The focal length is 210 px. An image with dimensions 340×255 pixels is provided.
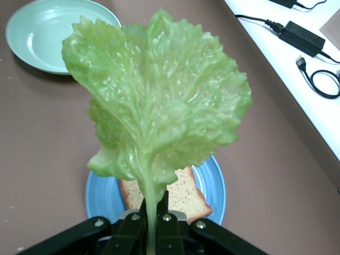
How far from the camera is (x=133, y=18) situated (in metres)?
0.477

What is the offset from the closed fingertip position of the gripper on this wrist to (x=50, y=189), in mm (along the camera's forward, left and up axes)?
(133, 165, -30)

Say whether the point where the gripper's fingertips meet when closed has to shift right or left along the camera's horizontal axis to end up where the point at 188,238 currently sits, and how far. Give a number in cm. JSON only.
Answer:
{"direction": "right", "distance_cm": 2.0}

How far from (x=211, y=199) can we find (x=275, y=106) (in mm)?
257

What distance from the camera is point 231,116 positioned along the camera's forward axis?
123mm

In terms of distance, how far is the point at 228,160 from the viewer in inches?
14.48

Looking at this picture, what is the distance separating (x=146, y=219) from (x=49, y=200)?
0.783 ft

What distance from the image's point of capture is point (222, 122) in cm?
12.3

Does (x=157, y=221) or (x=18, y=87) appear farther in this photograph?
(x=18, y=87)

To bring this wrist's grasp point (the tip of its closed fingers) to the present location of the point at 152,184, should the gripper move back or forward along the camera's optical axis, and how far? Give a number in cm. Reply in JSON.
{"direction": "back", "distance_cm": 3.4}

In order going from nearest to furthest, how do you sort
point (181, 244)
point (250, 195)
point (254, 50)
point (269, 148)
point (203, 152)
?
point (181, 244)
point (203, 152)
point (250, 195)
point (269, 148)
point (254, 50)

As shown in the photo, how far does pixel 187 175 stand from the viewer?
314 mm

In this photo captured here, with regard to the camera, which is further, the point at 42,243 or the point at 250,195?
the point at 250,195

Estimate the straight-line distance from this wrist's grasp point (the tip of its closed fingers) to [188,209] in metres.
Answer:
0.148

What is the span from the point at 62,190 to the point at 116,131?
0.230 meters

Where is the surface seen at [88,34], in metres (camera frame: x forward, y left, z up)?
(0.113, 0.046, 0.052)

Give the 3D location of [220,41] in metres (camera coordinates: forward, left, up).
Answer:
(0.499, -0.120, 0.213)

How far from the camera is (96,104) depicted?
0.409ft

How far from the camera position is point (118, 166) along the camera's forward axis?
5.08 inches

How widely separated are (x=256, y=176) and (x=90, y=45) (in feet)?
1.129

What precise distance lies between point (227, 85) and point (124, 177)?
8.5 cm

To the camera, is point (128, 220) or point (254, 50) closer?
point (128, 220)

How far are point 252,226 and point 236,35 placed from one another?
1.444ft

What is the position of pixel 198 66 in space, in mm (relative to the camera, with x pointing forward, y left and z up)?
(119, -16, 36)

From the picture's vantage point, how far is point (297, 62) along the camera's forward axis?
20.11 inches

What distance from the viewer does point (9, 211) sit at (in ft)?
0.910

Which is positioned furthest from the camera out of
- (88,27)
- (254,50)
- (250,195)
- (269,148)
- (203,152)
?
(254,50)
